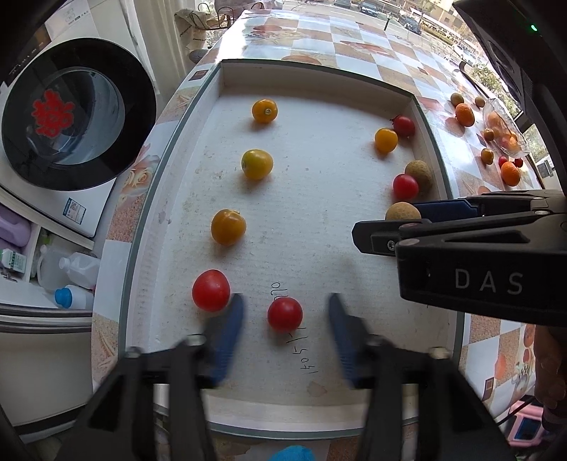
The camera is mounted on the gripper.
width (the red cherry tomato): 2.0 centimeters
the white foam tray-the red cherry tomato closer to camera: the red cherry tomato
